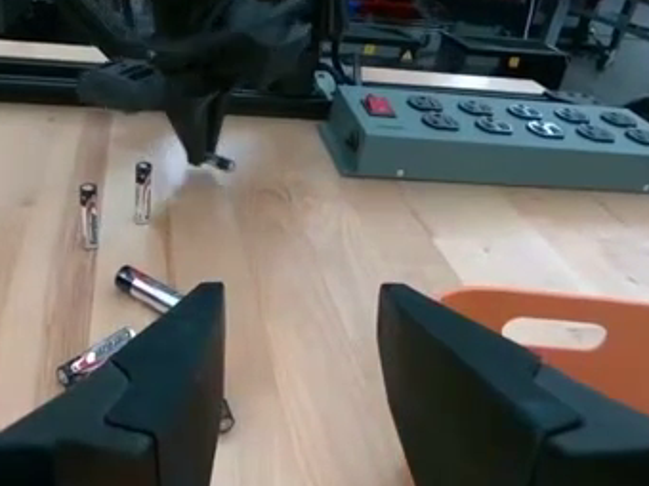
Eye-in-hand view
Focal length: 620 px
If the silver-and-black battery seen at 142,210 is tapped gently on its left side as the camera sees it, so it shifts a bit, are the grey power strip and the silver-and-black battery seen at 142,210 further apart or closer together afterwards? Closer together.
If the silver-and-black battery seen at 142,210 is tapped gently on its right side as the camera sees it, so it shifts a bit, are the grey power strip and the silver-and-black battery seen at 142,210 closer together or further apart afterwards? Further apart.
